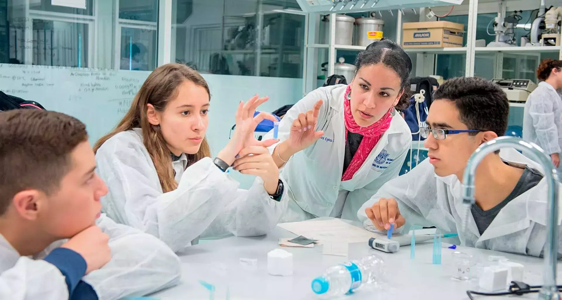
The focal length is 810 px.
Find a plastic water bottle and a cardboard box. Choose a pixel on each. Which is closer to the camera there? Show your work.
Plastic water bottle: at (349, 277), depth ≈ 170.9 cm
Cardboard box: at (432, 34), depth ≈ 437.7 cm
Compare the depths: 170.9 < 437.7
Closer: plastic water bottle
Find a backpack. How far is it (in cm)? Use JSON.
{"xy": [414, 114], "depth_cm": 397.8}
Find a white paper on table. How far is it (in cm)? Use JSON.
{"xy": [330, 231], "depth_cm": 212.1}
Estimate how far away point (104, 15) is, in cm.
378.9
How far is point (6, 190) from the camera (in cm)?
158.8
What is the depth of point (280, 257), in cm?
177.4
